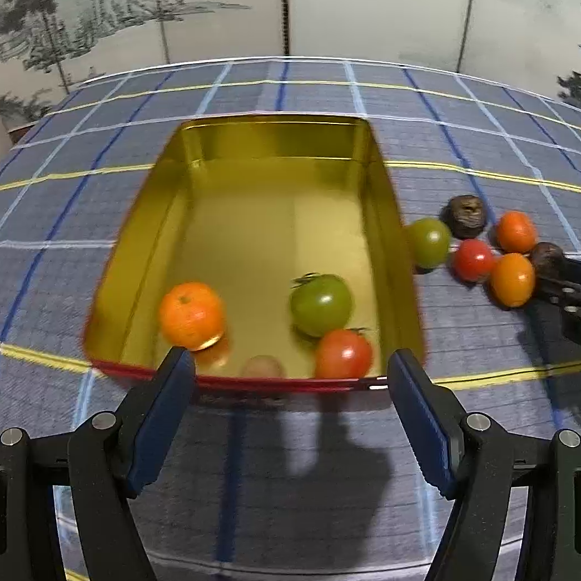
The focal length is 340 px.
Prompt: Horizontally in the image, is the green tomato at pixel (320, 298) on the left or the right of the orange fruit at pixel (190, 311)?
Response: Right

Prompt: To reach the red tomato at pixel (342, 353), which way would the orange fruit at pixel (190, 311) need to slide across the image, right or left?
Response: Right

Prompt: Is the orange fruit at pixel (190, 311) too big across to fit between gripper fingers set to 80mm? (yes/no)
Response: No

